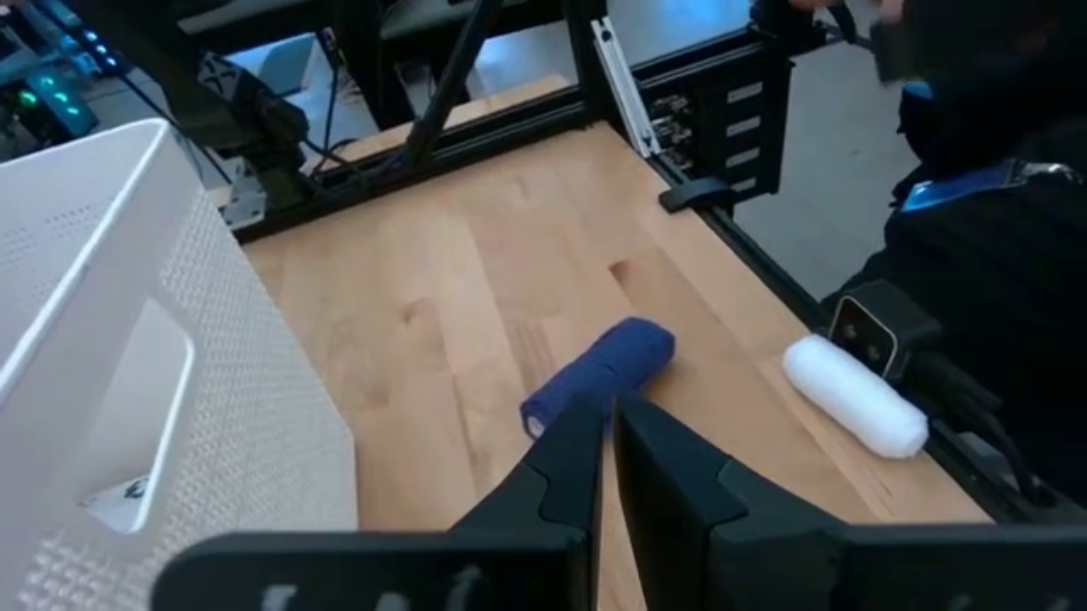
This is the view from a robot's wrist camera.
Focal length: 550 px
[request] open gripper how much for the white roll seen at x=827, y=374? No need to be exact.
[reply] 1 in
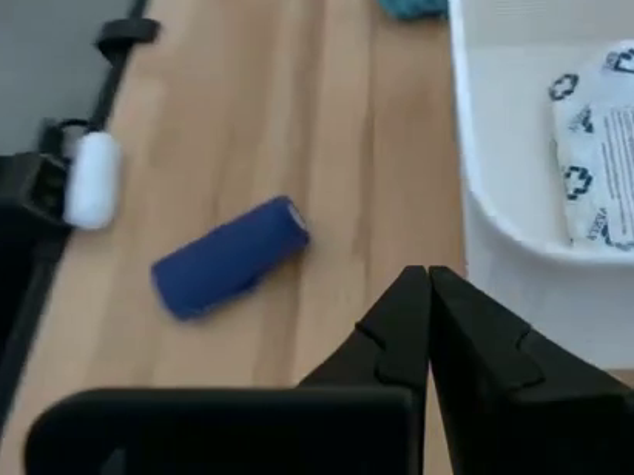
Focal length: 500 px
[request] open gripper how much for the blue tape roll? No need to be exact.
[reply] 2 in
